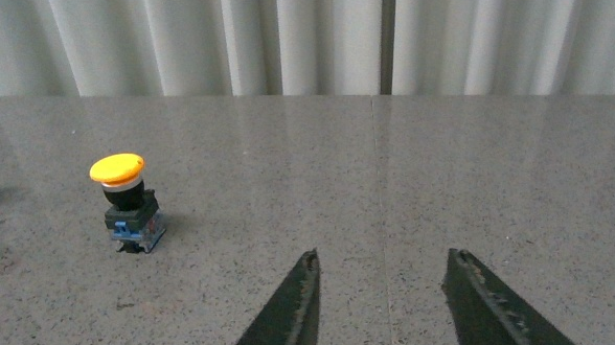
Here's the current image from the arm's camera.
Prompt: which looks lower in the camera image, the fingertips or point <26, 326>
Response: Point <26, 326>.

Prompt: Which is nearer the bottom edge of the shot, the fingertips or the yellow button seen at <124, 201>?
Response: The fingertips.

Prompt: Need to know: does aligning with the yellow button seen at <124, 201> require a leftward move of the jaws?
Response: Yes.

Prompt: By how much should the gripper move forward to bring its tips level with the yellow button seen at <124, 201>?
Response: 19.2cm.

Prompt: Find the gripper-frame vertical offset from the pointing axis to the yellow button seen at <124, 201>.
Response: 11.5cm down.

